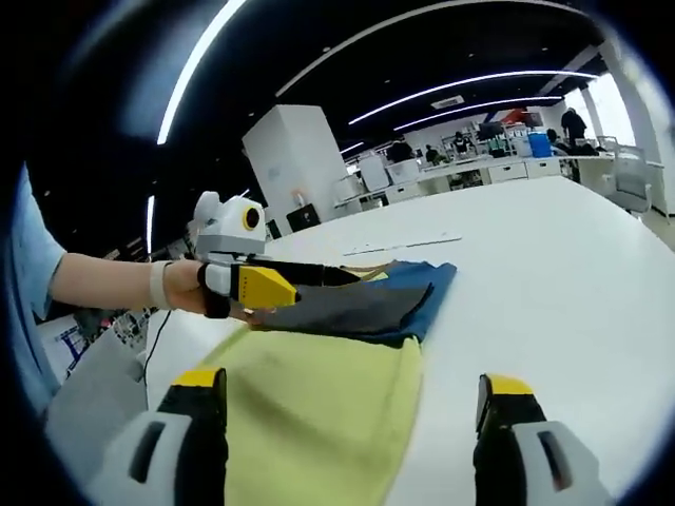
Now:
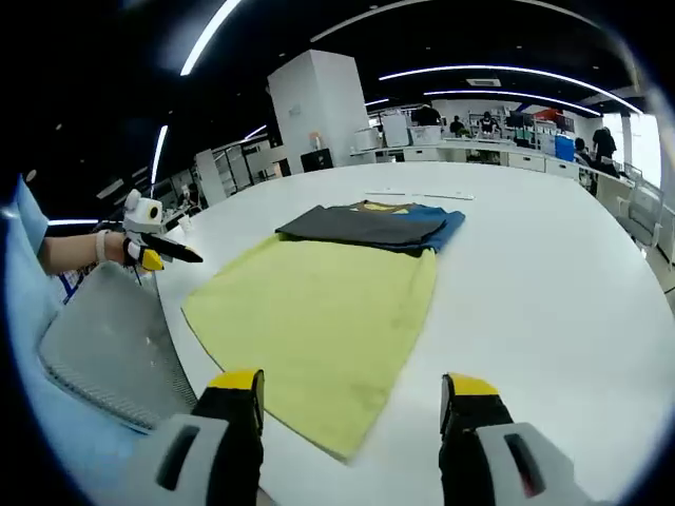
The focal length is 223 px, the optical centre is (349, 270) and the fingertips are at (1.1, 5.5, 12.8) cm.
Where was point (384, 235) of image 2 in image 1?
[360, 320]
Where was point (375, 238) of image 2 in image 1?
[350, 326]
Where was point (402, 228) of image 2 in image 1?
[380, 305]
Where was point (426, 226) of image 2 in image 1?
[409, 297]
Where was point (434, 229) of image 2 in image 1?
[416, 302]
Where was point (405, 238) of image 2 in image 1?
[382, 323]
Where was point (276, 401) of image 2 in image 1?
out of view
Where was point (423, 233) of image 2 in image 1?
[403, 313]
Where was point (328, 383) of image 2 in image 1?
out of view
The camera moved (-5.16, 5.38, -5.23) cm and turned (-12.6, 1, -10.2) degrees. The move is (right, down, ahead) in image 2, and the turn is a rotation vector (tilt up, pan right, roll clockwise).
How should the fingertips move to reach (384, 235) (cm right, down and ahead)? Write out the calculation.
Match in image 1: (360, 320)
Lens distortion: small
Corrected for the turn = (360, 320) rotated by (12.6, -1, 10.2) degrees = (351, 271)
Parallax in y = 271 − 235 = 36 px
Pixels from centre = 271 − 270 = 1 px
Depth = (focal length × move down − pixels from centre × move ahead) ÷ parallax = (223 × 5.38 − 1 × (-5.23)) ÷ 36 = (1199.74 − (-5.23)) ÷ 36 = 1204.97 ÷ 36 = 33.5 cm
Right of the camera = (x − centre x) × depth ÷ focal length = (384 − 349) × 33.5 ÷ 223 = 5.3 cm
Down from the camera = (y − centre y) × depth ÷ focal length = (235 − 270) × 33.5 ÷ 223 = -5.3 cm
From the fingertips = (right, down, depth) − fingertips = (5.3, -5.3, 33.5) − (1.1, 5.5, 12.8) = (4.2, -10.8, 20.7) cm
If I closed now, would that point be between the fingertips? no
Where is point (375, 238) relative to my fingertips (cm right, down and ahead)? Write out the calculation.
Match in image 1: (350, 326)
Lens distortion: small
Corrected for the turn = (350, 326) rotated by (12.6, -1, 10.2) degrees = (341, 275)
Parallax in y = 275 − 238 = 37 px
Pixels from centre = 275 − 270 = 5 px
Depth = (focal length × move down − pixels from centre × move ahead) ÷ parallax = (223 × 5.38 − 5 × (-5.23)) ÷ 37 = (1199.74 − (-26.15)) ÷ 37 = 1225.89 ÷ 37 = 33.1 cm
Right of the camera = (x − centre x) × depth ÷ focal length = (375 − 349) × 33.1 ÷ 223 = 3.9 cm
Down from the camera = (y − centre y) × depth ÷ focal length = (238 − 270) × 33.1 ÷ 223 = -4.7 cm
From the fingertips = (right, down, depth) − fingertips = (3.9, -4.7, 33.1) − (1.1, 5.5, 12.8) = (2.8, -10.2, 20.3) cm
If I closed now, would that point be between the fingertips? no
